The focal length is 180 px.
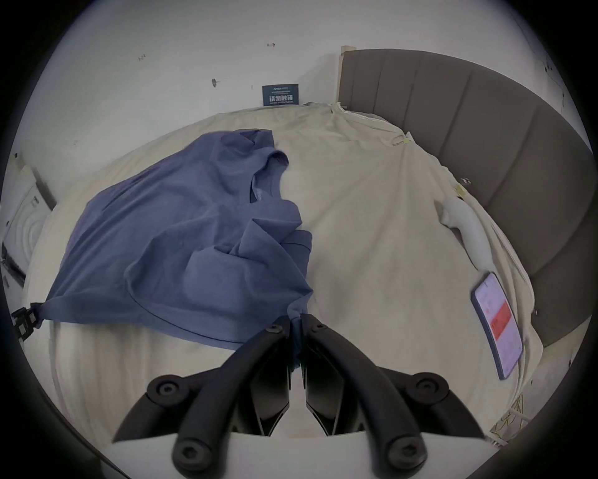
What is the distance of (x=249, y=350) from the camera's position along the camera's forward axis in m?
0.07

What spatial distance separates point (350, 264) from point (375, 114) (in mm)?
504

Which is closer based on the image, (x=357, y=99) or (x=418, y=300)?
(x=418, y=300)

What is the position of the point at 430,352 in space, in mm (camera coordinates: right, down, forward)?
(133, 114, 122)

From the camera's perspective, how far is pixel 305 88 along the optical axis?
67.4cm

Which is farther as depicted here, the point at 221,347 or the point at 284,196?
the point at 284,196

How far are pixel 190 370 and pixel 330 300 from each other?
0.530 feet

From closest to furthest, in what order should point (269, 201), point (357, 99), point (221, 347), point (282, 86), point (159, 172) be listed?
point (221, 347) < point (269, 201) < point (159, 172) < point (357, 99) < point (282, 86)

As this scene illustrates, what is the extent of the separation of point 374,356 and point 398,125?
0.50 metres

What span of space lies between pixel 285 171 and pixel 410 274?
0.23 m

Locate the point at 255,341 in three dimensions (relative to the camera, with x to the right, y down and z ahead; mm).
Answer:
(-20, 48, 73)

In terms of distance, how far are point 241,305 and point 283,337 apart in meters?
0.09

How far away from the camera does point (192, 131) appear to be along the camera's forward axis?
45.6 centimetres

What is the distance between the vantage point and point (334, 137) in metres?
0.36

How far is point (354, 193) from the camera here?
23.5cm

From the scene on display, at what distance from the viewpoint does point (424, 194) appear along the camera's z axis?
24.5 cm

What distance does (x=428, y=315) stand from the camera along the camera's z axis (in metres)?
0.14

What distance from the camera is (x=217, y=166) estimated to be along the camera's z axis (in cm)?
26.0

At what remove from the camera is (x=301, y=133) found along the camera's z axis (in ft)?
1.21

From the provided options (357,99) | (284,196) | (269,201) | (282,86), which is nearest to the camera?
(269,201)

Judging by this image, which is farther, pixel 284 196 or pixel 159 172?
pixel 159 172

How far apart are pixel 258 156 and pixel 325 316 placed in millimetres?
261

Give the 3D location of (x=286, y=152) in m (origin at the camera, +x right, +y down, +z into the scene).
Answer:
(-0.023, -0.166, 0.308)
